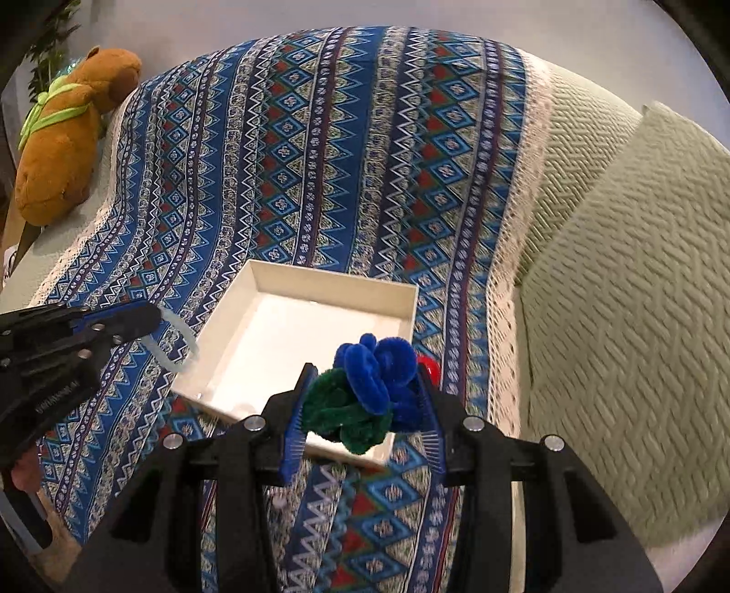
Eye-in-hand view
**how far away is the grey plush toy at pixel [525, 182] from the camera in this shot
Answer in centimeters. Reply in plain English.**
The camera can't see the grey plush toy from here.

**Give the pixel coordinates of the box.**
[329, 285]

